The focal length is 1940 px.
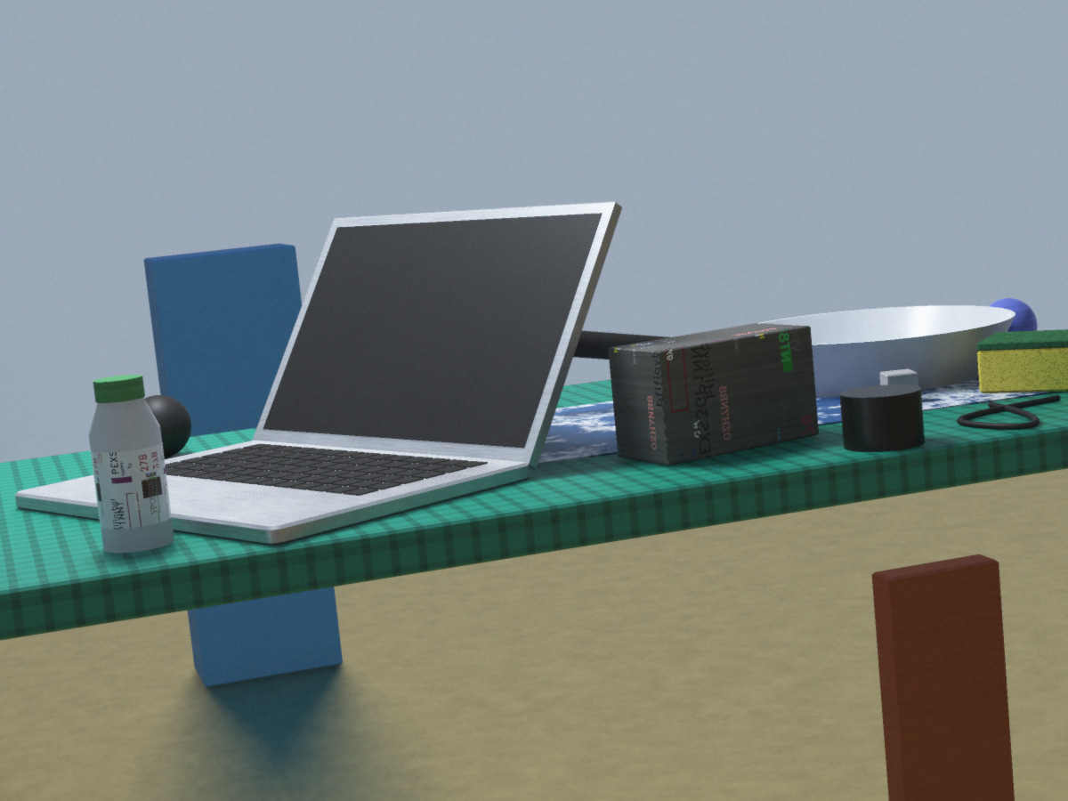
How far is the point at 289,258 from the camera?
14.311 feet

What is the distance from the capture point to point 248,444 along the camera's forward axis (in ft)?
4.943

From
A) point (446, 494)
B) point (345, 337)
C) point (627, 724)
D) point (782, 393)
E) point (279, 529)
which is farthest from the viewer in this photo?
point (627, 724)

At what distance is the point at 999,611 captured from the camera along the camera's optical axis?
287.3 cm

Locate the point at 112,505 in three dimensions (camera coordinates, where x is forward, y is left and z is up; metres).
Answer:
(1.182, 0.256, -0.064)

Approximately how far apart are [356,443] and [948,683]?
5.420 ft

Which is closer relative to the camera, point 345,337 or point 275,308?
point 345,337

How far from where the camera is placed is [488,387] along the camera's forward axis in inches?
53.40

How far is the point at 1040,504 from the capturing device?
5475 millimetres

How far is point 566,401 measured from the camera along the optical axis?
1658 mm

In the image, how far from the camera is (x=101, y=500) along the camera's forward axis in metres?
1.187

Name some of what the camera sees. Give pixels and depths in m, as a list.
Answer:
- laptop [399,376]: 1.431 m

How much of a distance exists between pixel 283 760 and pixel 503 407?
2621 millimetres

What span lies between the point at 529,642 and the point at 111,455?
3.402 m

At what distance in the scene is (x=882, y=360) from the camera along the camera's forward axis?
149.6 cm

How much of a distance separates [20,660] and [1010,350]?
12.500 ft

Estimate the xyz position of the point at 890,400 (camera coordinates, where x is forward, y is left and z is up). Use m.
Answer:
(1.269, -0.233, 0.000)

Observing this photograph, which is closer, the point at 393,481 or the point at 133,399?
the point at 133,399
